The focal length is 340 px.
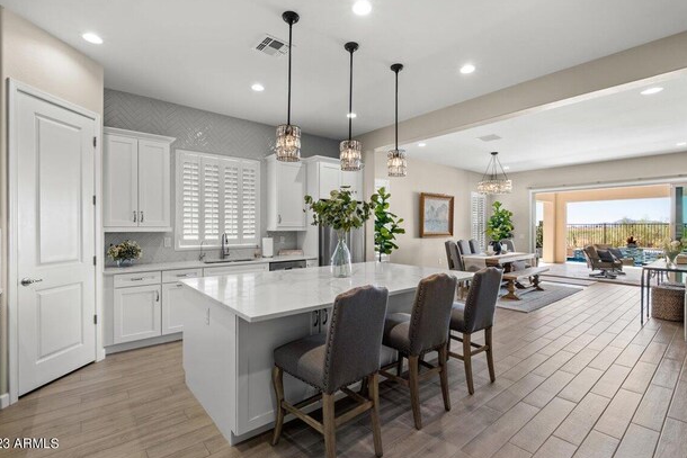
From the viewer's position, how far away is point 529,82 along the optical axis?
375 cm

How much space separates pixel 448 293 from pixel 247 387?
4.83 ft

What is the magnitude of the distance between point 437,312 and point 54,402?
3.03 meters

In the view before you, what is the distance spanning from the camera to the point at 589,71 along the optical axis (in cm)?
333

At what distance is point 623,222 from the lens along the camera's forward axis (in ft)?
38.9

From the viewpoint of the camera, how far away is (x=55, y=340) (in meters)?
2.96

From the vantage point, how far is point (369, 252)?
5.85 m

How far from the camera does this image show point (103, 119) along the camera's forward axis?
3.72 m

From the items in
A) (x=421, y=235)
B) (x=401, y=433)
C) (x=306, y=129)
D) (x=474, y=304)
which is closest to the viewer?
(x=401, y=433)

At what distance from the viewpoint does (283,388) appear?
2.18 meters

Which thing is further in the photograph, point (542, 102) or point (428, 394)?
point (542, 102)

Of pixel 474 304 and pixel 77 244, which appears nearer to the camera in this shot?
pixel 474 304

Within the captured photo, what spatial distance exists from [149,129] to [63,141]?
4.29ft

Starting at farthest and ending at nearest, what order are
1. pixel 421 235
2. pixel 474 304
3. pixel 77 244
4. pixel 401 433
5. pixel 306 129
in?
pixel 421 235 → pixel 306 129 → pixel 77 244 → pixel 474 304 → pixel 401 433

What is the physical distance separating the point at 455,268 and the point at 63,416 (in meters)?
6.43

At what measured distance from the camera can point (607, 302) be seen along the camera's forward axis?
615 centimetres

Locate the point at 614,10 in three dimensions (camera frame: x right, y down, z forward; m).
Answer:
(2.03, -1.64, 2.55)

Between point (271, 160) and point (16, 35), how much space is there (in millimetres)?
2944

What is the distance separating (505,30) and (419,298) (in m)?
2.34

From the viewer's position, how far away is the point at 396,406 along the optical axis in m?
2.59

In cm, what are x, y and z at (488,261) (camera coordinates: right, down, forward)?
(281, 63, 664)

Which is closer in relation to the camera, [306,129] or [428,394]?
[428,394]

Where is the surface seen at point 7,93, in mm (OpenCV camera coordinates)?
(-2599, -1046, 2559)
